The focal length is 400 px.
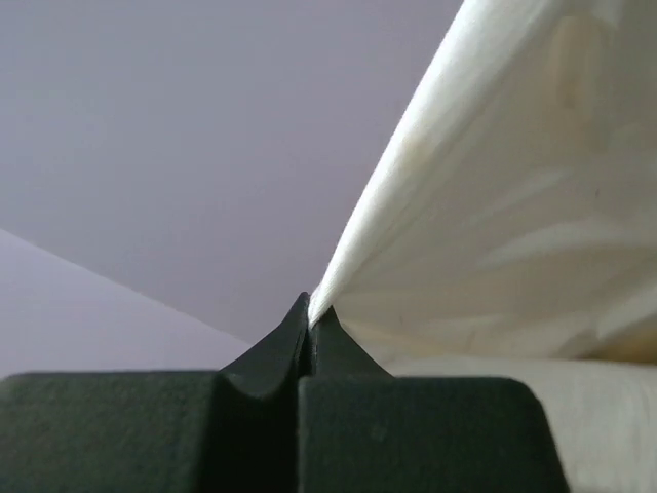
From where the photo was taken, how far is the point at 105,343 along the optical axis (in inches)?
22.13

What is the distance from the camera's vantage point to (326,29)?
20.42 inches

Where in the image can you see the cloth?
[513, 205]

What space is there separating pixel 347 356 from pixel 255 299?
664mm

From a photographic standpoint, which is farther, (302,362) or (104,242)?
(104,242)

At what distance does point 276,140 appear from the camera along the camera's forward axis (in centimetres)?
58.4

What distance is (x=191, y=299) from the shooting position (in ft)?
2.33

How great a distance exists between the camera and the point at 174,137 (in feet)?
1.84

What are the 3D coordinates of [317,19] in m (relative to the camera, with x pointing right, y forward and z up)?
(-0.017, 0.512, 0.298)

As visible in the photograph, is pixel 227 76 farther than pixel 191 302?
No

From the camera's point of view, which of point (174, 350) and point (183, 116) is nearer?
point (183, 116)

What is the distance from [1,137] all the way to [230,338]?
1.524 ft

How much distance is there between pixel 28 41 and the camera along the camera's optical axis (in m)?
0.48

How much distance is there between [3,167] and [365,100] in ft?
1.68

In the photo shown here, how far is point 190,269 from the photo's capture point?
0.68 meters

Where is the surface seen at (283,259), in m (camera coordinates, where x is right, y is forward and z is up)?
(-0.082, 0.695, -0.014)

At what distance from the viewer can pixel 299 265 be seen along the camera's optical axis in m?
0.71

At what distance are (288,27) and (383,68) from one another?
0.14 m
